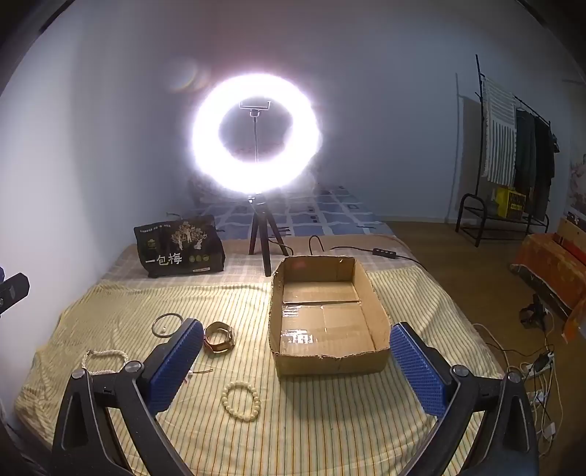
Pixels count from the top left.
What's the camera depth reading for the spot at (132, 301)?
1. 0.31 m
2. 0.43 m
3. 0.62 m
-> 2
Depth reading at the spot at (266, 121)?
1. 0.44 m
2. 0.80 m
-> 1
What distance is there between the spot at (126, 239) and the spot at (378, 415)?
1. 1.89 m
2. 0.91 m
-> 2
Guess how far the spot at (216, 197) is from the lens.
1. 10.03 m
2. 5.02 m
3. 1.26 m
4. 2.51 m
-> 3
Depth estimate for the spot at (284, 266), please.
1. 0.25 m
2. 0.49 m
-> 2
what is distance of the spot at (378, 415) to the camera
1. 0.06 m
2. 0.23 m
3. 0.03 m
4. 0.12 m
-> 2
